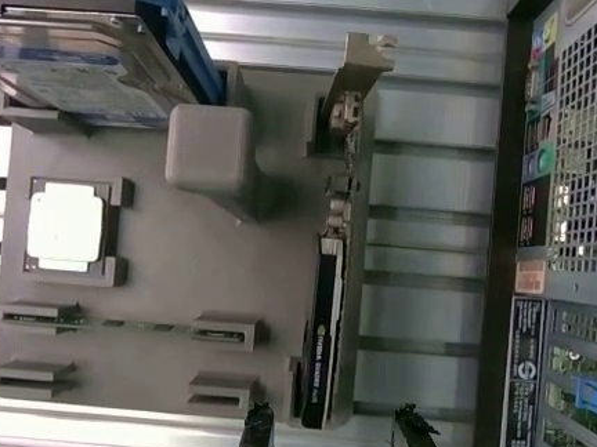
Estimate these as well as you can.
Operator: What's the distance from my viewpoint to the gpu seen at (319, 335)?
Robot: Estimated at 24.7 centimeters.
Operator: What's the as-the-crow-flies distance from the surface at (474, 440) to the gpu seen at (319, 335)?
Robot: Somewhere around 13.2 centimeters.
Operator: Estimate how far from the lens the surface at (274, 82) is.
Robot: About 33.6 centimeters.
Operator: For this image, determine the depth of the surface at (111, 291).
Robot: The camera is 32.6 centimeters from the surface at (111, 291).
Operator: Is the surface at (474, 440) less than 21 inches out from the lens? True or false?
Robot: true
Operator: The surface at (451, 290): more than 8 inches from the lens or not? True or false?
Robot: true
